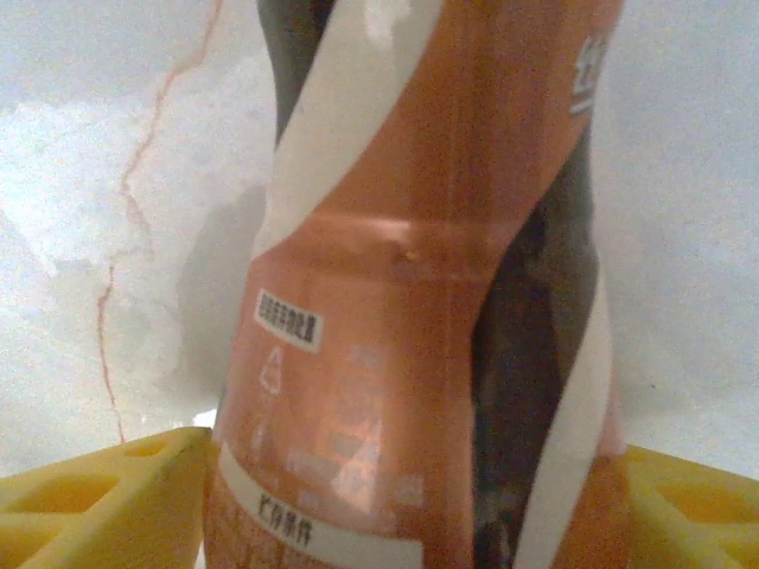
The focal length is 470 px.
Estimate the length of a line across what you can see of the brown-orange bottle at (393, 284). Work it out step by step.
Actual size ~ 4.9 cm
Edge pixels: (248, 284), (601, 284)
Apparent size = 601 - 248 = 353 px
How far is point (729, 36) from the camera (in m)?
0.07
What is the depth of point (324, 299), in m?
0.06
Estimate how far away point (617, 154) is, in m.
0.07
